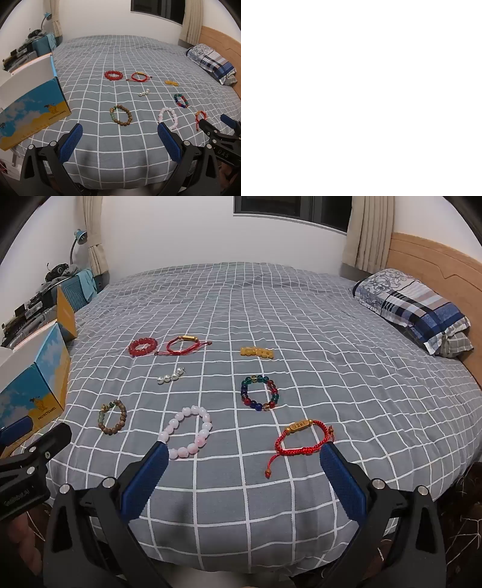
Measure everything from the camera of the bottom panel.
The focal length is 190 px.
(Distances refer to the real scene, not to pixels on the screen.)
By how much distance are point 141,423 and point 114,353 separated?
0.24 metres

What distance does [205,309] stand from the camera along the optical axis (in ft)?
1.74

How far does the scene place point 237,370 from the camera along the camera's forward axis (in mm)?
306

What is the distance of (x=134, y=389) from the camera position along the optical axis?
267 mm

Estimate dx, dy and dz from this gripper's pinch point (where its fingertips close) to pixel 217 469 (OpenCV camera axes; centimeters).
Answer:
(-3.1, 4.2, 5.1)

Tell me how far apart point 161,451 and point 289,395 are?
210mm

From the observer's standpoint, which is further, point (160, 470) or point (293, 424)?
point (293, 424)

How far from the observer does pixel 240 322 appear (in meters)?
0.45

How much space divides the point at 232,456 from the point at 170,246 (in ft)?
4.35

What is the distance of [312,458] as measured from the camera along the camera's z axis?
0.19 m

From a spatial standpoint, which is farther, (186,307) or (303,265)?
(303,265)

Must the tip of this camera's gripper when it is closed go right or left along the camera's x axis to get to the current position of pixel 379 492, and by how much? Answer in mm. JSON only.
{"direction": "right", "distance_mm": 55}

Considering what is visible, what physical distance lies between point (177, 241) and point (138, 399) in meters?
1.20

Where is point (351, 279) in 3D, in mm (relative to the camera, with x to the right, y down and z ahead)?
(796, -861, 1050)

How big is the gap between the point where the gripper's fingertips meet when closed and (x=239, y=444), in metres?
0.08

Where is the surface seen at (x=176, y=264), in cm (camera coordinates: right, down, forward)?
(-46.6, -86.0, 96.2)

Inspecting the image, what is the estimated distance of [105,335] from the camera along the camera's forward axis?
418mm

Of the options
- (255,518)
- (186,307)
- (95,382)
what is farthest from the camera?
(186,307)

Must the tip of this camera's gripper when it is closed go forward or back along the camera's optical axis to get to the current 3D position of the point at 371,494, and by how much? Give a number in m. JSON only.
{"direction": "back", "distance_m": 0.072}

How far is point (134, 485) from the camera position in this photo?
0.06 m

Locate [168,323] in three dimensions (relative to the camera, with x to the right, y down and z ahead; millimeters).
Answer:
(-209, -185, 445)

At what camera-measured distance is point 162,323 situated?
0.45m

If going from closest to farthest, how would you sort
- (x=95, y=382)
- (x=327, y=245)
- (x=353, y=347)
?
(x=95, y=382), (x=353, y=347), (x=327, y=245)

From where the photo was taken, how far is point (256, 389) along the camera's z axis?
0.28m

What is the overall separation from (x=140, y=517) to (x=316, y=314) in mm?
675

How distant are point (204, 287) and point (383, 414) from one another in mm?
848
